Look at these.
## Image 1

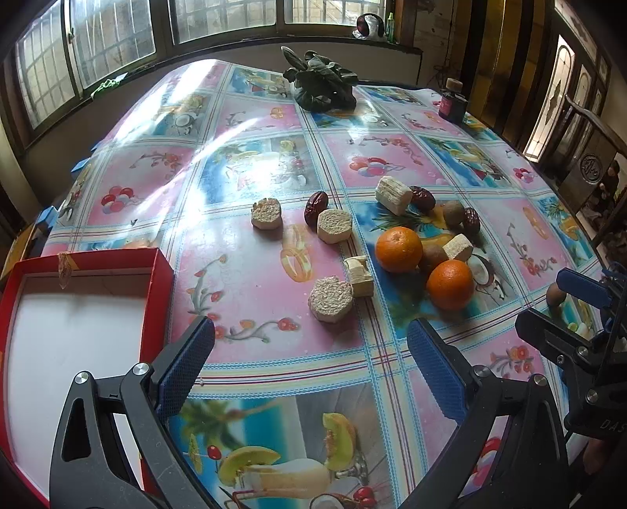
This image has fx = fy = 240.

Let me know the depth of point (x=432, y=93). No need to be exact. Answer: 478 mm.
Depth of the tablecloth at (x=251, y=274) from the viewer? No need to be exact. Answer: 168 mm.
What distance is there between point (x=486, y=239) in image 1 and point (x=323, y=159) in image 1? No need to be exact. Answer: 194 mm.
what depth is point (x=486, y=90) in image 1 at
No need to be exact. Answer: 799 mm.
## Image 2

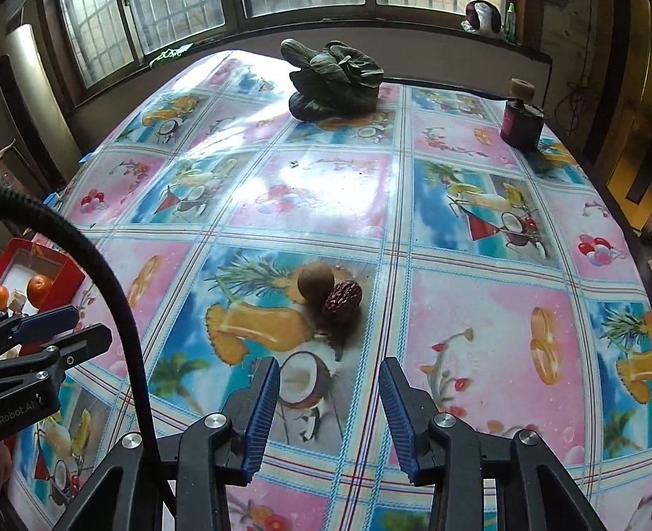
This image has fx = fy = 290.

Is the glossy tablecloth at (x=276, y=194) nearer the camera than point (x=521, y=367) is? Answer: No.
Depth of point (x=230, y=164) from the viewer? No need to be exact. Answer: 302 mm.
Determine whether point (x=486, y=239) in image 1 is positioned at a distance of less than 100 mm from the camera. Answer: No.
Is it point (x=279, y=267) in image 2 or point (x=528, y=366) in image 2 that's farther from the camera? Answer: Point (x=279, y=267) in image 2.
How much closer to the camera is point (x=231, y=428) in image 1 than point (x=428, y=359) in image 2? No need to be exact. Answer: 43 mm.
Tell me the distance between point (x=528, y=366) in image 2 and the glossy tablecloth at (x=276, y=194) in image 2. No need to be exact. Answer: 238 mm.
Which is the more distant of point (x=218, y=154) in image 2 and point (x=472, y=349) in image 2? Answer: Point (x=218, y=154) in image 2.
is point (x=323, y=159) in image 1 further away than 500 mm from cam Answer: No.
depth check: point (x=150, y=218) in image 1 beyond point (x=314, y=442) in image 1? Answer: Yes.
